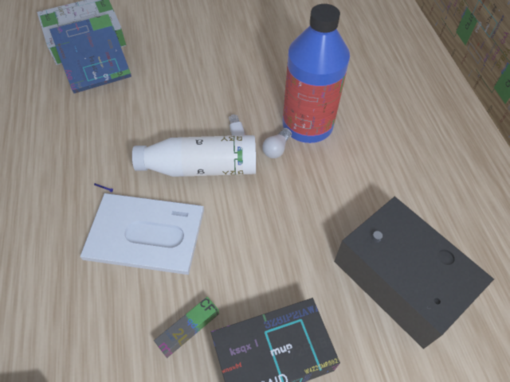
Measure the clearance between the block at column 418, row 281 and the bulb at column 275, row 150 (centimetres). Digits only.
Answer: 13.9
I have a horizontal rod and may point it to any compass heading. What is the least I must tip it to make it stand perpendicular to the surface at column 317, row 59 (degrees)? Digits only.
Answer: 32
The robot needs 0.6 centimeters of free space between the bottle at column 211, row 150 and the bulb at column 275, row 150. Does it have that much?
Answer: yes
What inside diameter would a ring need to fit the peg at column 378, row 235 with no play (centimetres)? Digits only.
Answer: 0.9
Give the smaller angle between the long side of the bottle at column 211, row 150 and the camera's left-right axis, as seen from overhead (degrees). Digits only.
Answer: 2
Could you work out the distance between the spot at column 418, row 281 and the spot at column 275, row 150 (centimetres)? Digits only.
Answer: 22.4
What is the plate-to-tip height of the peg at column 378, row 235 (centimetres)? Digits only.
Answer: 0.7
